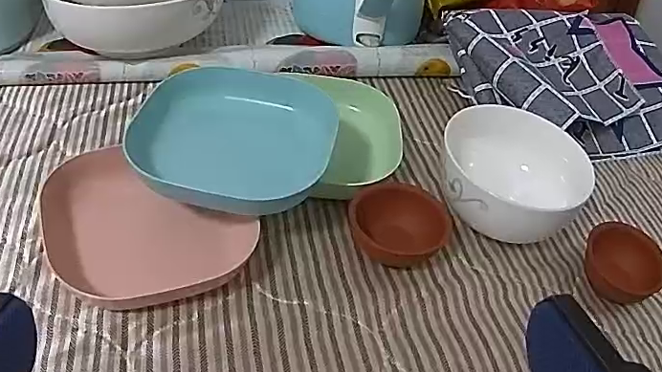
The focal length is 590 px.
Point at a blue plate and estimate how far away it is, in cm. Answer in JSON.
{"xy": [221, 137], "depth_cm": 43.3}
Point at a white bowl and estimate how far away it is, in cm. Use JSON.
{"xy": [518, 176], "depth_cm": 44.5}
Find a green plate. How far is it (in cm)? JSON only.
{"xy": [369, 142], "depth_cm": 49.6}
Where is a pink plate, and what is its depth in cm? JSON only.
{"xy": [125, 245], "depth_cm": 38.5}
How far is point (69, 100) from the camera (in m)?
0.518
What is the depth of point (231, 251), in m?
0.379
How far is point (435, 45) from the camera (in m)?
0.594
